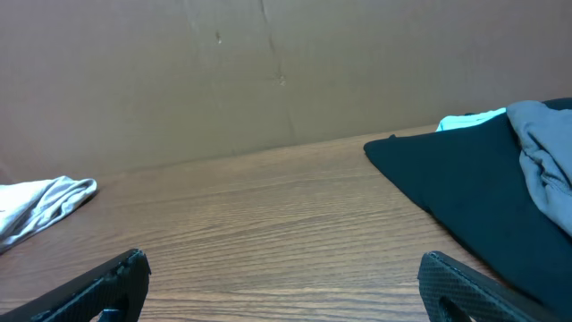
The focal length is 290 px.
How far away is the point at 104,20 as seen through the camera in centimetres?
57.6

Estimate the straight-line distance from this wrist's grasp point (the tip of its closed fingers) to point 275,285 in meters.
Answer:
0.249

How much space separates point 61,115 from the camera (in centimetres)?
69.1

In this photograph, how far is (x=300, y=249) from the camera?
1.185 ft

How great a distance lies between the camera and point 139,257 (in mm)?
90

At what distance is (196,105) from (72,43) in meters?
0.282

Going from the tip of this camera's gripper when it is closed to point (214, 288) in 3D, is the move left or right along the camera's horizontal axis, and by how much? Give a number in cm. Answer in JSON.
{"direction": "left", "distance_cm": 7.9}

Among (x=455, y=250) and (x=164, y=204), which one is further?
(x=164, y=204)

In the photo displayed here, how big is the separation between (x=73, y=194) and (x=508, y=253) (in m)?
0.747

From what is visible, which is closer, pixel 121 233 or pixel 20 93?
pixel 121 233

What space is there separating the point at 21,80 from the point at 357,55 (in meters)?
0.750

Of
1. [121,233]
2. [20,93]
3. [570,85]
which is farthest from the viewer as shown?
[20,93]

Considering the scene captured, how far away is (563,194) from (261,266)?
332 mm

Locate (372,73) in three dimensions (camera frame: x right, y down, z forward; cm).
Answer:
(17.5, -17.0, 57.1)

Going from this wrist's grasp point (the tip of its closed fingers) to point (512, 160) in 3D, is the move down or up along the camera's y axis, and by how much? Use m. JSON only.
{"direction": "up", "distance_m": 0.034}

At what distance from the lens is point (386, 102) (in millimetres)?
594

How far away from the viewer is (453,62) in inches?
21.48

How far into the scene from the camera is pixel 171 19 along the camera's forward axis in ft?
1.843

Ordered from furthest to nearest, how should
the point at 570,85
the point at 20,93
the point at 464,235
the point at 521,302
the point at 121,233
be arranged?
the point at 20,93 → the point at 570,85 → the point at 121,233 → the point at 464,235 → the point at 521,302

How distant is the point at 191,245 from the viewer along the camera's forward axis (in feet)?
1.369

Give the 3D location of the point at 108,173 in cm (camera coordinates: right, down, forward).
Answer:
(-45.9, 3.5, 75.6)

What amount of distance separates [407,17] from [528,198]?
1.193ft

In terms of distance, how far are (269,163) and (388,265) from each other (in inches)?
13.40

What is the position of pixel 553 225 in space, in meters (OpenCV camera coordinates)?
(0.263, 0.064, 0.280)

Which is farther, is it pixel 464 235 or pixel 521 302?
pixel 464 235

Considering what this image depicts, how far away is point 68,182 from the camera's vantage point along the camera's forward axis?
2.126 feet

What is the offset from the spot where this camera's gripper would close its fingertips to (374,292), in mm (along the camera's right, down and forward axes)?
(90, 96, 190)
